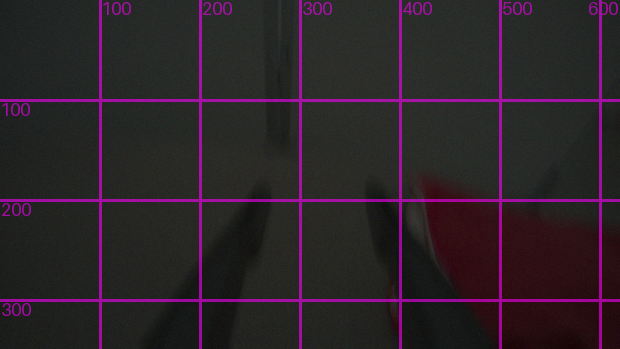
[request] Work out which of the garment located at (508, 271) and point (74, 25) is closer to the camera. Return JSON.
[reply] {"value": "garment located at (508, 271)"}
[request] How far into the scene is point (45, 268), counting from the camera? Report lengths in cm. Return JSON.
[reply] {"value_cm": 21.2}
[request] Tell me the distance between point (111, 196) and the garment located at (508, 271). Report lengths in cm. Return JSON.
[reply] {"value_cm": 41.9}
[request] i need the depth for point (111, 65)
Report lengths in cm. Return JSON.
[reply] {"value_cm": 60.8}
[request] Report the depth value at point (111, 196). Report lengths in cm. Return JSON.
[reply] {"value_cm": 29.6}
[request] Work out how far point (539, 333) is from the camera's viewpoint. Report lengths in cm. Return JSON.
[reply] {"value_cm": 14.3}
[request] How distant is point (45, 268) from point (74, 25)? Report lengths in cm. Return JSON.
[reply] {"value_cm": 67.8}
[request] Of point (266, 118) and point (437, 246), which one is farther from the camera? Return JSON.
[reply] {"value": "point (266, 118)"}
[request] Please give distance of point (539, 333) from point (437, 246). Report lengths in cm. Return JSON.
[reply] {"value_cm": 8.6}
